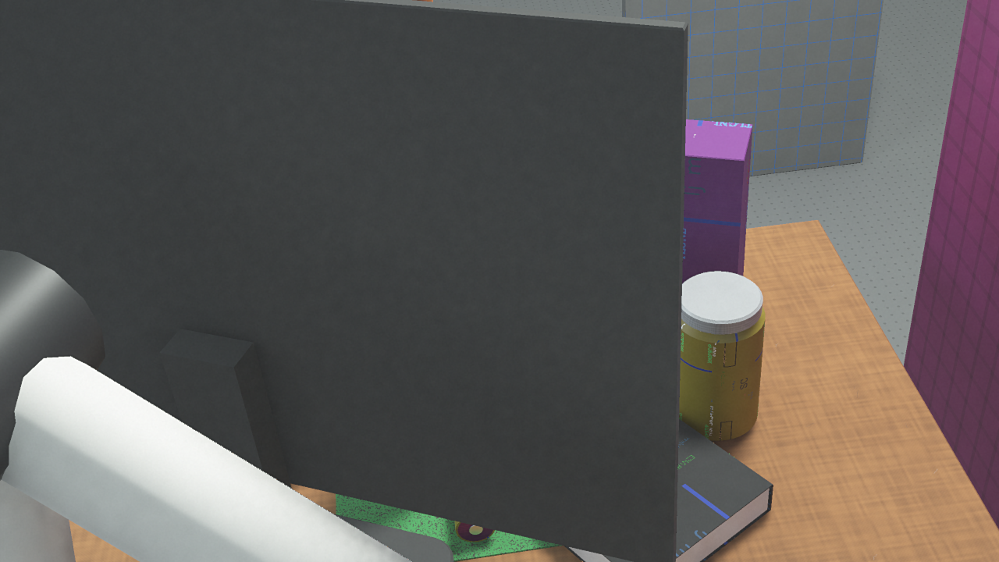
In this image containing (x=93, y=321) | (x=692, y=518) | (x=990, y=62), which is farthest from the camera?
(x=990, y=62)

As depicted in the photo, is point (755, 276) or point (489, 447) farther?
point (755, 276)

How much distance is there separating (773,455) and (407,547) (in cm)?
32.7

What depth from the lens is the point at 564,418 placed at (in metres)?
0.70

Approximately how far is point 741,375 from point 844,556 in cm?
16.6

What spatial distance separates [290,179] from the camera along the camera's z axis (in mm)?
665

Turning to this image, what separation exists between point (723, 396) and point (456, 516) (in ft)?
1.02

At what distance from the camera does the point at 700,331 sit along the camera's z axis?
0.98 meters

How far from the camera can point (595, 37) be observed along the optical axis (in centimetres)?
54.6

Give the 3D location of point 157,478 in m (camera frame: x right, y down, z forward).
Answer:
(-0.155, 0.089, 0.535)

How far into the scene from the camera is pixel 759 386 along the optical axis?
40.58 inches

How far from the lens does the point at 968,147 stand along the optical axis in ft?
3.98

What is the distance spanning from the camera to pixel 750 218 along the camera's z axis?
2433mm

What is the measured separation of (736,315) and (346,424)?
356 mm

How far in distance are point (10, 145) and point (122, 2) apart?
154 mm

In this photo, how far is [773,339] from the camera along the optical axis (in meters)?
1.15

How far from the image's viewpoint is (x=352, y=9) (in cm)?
58.3

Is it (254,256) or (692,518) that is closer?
(254,256)

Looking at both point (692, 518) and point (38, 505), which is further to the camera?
point (692, 518)

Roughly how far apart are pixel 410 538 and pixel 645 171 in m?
0.49

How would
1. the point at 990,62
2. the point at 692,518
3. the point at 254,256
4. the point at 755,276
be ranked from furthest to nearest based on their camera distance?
the point at 755,276 > the point at 990,62 > the point at 692,518 > the point at 254,256

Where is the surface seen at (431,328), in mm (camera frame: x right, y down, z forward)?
(-40, 28, 697)

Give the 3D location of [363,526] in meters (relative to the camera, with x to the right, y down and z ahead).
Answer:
(-0.113, 0.204, 0.983)
